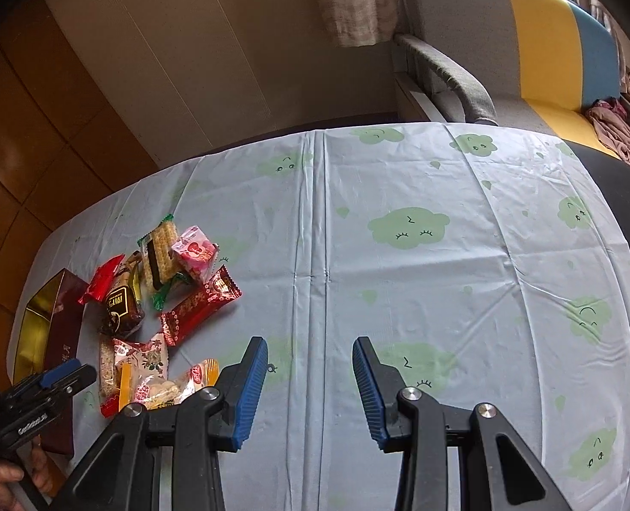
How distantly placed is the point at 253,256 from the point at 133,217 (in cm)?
25.8

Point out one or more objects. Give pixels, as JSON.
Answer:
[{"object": "box", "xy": [58, 330]}]

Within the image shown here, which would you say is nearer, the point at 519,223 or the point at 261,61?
the point at 519,223

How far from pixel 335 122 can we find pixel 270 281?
1.164 metres

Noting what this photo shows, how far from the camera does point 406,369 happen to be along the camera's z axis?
0.514 feet

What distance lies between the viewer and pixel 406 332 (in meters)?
0.170

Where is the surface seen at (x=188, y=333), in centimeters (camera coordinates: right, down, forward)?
(-11.3, 6.9, 20.8)

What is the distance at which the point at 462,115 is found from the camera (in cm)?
58.5

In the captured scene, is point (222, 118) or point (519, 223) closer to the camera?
point (519, 223)

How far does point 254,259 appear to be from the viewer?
23.4cm

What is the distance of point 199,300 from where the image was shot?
0.200 metres

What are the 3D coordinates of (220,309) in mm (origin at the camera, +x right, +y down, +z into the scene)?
(-82, 46, 214)

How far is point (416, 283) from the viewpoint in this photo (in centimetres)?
18.8

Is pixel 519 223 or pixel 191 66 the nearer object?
pixel 519 223

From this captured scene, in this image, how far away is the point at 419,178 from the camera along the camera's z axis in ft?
0.795

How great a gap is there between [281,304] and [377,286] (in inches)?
3.00

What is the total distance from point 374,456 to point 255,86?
1.304m

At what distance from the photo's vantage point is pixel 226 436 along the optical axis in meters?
0.057
